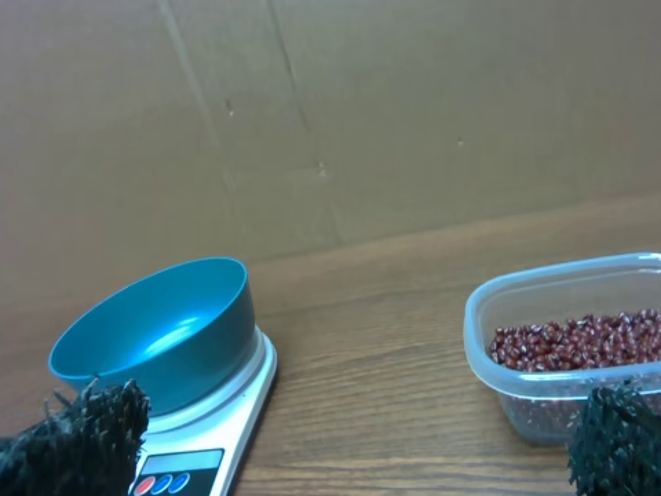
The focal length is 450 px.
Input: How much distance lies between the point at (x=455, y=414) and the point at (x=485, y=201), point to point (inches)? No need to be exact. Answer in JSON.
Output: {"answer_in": 13}
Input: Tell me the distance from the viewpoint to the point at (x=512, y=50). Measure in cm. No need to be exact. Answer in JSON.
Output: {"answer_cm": 50}
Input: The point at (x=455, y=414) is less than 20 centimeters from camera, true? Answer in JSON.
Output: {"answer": false}
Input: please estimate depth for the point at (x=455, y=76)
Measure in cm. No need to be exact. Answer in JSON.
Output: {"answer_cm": 53}
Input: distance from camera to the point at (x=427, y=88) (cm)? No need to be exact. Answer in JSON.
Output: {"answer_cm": 54}
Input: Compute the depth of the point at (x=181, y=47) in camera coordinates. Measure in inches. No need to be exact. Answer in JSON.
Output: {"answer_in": 23}
